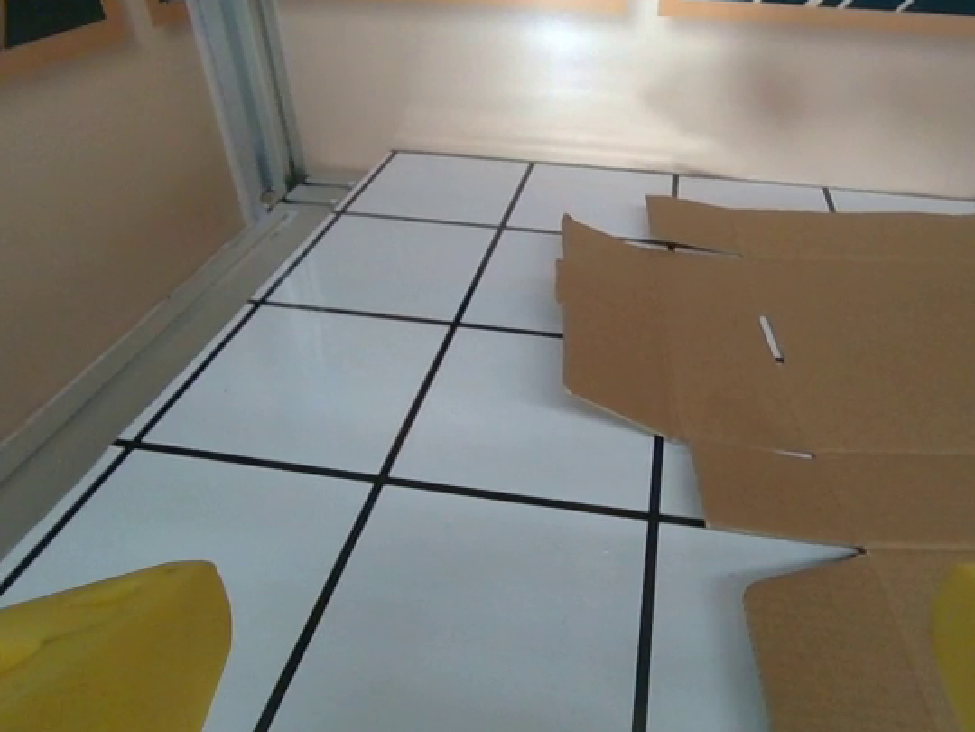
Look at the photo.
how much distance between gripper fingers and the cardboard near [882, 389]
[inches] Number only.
10.0
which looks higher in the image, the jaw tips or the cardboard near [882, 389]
the cardboard near [882, 389]
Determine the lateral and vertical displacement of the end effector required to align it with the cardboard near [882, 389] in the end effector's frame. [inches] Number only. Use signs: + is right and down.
(5.3, 3.3)
